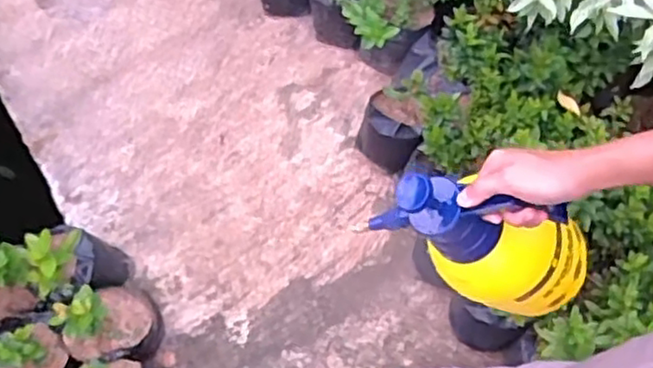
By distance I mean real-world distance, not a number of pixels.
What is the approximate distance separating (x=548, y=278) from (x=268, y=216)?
790mm

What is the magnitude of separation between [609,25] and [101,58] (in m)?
1.188

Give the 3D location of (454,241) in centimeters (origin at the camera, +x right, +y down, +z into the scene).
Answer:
(11.5, 5.1, 60.2)

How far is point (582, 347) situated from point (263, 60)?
974mm

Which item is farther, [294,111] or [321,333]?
[294,111]

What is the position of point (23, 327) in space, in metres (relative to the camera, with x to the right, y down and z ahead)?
(-0.498, 0.235, 1.203)

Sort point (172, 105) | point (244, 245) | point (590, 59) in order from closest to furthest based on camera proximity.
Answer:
1. point (590, 59)
2. point (244, 245)
3. point (172, 105)

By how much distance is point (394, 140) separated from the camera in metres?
1.311

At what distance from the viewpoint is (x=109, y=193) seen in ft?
4.811

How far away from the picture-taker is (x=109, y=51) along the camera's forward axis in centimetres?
169.7

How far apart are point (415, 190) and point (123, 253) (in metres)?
0.958

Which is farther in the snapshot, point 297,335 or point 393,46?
point 393,46

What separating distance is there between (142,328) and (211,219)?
0.262 meters

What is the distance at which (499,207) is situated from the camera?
557 millimetres

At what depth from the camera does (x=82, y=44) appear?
1.722 m

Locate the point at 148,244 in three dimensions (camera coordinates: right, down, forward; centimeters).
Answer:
(-34.5, 11.5, 138.7)

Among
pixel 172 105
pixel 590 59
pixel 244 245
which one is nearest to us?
pixel 590 59

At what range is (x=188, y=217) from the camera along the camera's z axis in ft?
4.590

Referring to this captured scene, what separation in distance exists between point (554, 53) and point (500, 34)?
0.114 m

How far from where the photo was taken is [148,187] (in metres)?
1.465

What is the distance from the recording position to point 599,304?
110.6 centimetres

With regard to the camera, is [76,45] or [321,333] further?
[76,45]

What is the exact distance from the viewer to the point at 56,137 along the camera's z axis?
5.185 feet
